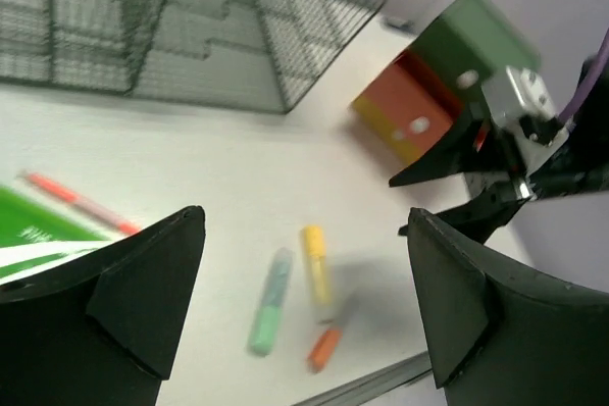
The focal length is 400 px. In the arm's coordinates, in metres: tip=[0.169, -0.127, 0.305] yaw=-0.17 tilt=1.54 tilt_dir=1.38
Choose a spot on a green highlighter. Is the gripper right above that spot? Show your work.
Green highlighter: pixel (268, 314)
Spot straight below the gripper: (123, 357)
Offset right in the image ≈ 0.127 m
Offset up in the image ≈ 0.055 m
Image right, in the arm's axes = (cos(yaw), sin(yaw)) = (cos(-0.17), sin(-0.17)) = (0.986, -0.169)
Image up, in the arm's axes = (-sin(yaw), cos(yaw)) = (0.169, 0.986)
Move = offset right × image right + offset up × image up = 0.127 × (0.986, -0.169) + 0.055 × (0.169, 0.986) = (0.135, 0.033) m
Goal = tip + move = (0.169, -0.127) + (0.135, 0.033) = (0.304, -0.094) m
Distance to move = √(0.135² + 0.033²) = 0.139 m
Lined up (within 0.02 m)? 0.139 ≥ 0.02, so no
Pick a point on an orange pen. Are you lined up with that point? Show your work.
Orange pen: pixel (324, 346)
Spot straight below the gripper: (123, 357)
Offset right in the image ≈ 0.197 m
Offset up in the image ≈ 0.033 m
Image right, in the arm's axes = (cos(yaw), sin(yaw)) = (cos(-0.17), sin(-0.17)) = (0.986, -0.169)
Image up, in the arm's axes = (-sin(yaw), cos(yaw)) = (0.169, 0.986)
Move = offset right × image right + offset up × image up = 0.197 × (0.986, -0.169) + 0.033 × (0.169, 0.986) = (0.200, -0.001) m
Goal = tip + move = (0.169, -0.127) + (0.200, -0.001) = (0.369, -0.128) m
Distance to move = √(0.200² + (-0.001)²) = 0.200 m
Lined up (within 0.02 m)? 0.200 ≥ 0.02, so no
